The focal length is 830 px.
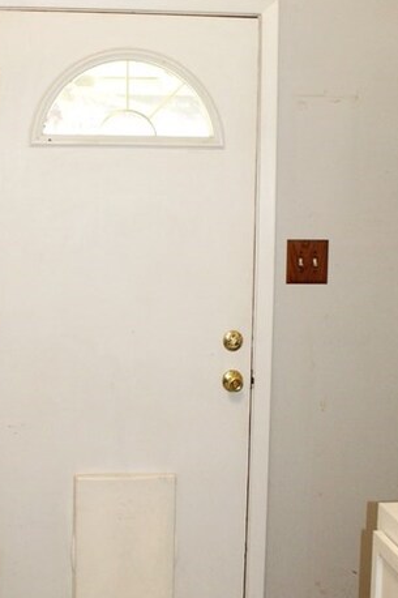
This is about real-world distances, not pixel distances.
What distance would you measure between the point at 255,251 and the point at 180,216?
264 mm

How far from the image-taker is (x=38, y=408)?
2583 millimetres

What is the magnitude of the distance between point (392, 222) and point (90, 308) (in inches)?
39.9

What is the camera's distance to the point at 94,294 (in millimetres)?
2569

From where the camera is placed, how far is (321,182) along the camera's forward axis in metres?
2.67

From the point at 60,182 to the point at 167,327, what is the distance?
1.85ft

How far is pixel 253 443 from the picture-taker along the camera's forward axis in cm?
270

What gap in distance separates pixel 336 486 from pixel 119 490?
0.72 metres

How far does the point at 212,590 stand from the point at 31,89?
5.60 feet

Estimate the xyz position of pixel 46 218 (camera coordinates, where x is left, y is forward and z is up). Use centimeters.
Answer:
(47, 253, 25)

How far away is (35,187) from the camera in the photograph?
251 cm

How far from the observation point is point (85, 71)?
98.7 inches

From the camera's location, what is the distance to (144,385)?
263 cm

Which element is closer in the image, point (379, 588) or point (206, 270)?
point (379, 588)

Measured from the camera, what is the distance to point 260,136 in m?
2.60

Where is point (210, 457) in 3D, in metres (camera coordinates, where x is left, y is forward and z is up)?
(-0.03, 2.69, -0.51)

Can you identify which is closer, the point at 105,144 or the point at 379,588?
the point at 379,588

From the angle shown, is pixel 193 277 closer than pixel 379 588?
No

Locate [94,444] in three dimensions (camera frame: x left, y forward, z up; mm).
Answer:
(335, 2628, -464)

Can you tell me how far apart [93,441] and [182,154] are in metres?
0.95

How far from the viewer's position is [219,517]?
2.72 m
